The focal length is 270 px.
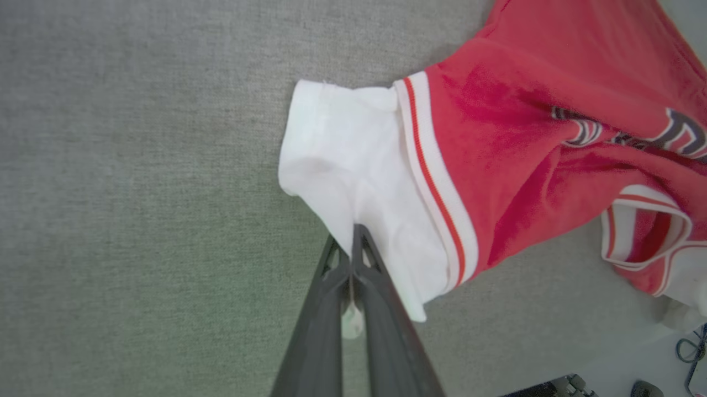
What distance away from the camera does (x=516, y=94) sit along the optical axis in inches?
5.29

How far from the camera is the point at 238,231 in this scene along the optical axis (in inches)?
4.80

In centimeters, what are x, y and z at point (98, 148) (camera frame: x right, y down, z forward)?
(-10.2, -1.7, 10.5)

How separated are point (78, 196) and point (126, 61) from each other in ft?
0.192

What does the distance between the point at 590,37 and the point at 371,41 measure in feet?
0.522

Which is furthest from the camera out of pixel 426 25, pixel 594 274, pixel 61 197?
pixel 594 274

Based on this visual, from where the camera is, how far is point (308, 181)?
118 millimetres

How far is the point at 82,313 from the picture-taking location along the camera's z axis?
0.353 feet

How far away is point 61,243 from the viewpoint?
103 millimetres

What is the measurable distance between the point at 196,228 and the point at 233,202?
1.9 centimetres

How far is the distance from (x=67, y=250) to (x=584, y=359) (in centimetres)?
32.1

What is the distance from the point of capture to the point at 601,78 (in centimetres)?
17.3

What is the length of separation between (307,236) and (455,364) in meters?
0.126

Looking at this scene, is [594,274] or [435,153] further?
[594,274]

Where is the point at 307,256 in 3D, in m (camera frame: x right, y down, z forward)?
(-0.022, 0.032, 0.132)

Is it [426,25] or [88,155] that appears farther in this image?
[426,25]

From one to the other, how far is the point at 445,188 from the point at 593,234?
0.140 m

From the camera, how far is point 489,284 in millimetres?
163

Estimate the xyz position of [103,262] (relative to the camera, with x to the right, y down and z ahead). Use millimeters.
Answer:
(-103, 30, 108)

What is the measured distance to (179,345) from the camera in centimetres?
12.0

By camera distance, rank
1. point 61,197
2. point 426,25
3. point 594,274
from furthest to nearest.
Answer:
1. point 594,274
2. point 426,25
3. point 61,197

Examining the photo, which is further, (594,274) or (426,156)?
(594,274)

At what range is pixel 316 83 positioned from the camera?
0.125 m
